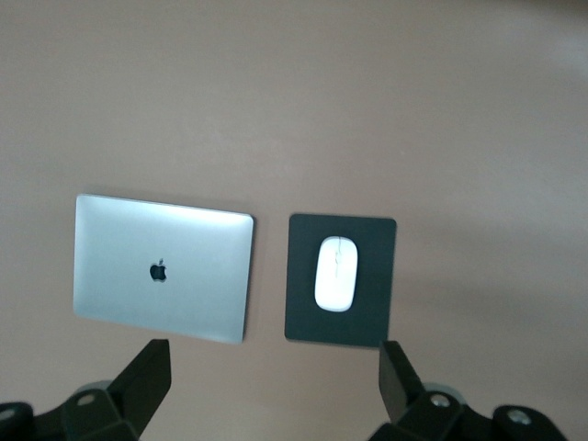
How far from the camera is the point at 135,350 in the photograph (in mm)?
615

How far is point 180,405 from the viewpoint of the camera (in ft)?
2.022

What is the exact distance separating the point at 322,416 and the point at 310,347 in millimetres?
121

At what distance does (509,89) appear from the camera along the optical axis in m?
0.503

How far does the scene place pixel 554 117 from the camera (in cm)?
50.0

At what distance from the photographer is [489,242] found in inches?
20.76

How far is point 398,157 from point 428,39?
17.2cm

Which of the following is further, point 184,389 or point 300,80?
point 184,389

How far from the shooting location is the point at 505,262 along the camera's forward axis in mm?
528

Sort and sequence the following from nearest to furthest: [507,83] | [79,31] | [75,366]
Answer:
[507,83] < [79,31] < [75,366]

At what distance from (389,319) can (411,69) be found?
1.239ft

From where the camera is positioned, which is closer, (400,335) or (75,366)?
(400,335)

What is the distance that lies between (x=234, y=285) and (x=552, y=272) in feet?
1.577

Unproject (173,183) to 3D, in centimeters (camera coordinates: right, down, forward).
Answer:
(-20.0, -6.7, 57.6)

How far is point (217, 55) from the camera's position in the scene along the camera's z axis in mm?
547

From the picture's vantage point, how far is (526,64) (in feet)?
1.632

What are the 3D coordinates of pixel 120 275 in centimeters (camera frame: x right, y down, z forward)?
(-29.6, 8.5, 59.5)

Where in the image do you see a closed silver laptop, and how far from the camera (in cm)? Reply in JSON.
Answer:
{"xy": [164, 279], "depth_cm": 58.5}
